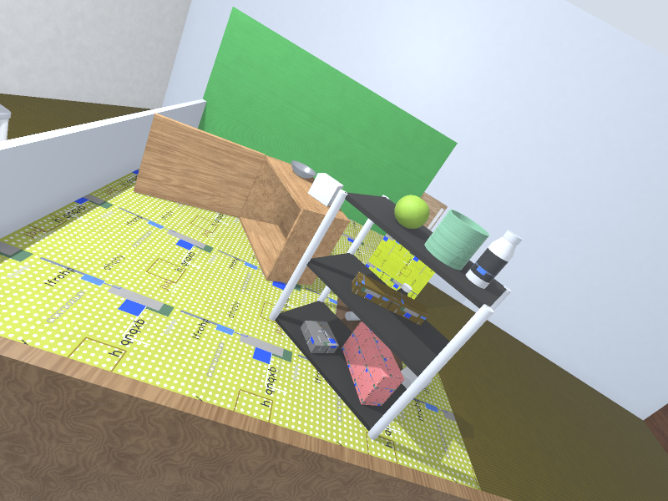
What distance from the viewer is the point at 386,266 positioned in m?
1.149

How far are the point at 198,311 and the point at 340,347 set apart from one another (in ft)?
1.209

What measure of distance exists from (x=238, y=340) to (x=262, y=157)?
0.625 meters

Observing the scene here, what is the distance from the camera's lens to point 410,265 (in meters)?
1.120

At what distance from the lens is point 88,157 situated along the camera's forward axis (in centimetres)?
84.4

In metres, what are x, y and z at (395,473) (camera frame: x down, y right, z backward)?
(0.307, 0.084, -0.466)

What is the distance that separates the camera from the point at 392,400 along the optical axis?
0.831 m

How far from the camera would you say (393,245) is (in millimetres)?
1121

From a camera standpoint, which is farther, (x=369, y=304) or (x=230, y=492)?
(x=369, y=304)

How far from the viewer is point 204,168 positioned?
3.516 ft

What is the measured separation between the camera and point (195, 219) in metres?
1.082

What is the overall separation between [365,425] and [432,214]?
213.7 cm

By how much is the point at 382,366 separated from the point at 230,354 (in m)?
0.331

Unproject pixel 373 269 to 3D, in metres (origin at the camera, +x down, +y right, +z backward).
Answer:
(0.065, 0.136, -1.166)

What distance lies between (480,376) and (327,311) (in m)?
2.002

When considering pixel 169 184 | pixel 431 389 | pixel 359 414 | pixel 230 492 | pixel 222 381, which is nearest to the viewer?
pixel 230 492

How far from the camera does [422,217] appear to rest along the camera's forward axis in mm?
698

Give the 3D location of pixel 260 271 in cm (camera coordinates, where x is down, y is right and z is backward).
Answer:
(6.4, -22.2, -102.0)

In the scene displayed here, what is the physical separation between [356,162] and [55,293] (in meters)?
1.336

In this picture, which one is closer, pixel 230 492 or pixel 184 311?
pixel 230 492

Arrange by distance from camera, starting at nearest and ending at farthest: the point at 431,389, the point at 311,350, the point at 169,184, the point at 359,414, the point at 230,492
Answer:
the point at 230,492 < the point at 359,414 < the point at 311,350 < the point at 431,389 < the point at 169,184

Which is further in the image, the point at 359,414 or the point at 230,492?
the point at 359,414

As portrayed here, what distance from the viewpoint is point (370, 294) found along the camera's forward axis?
778 millimetres
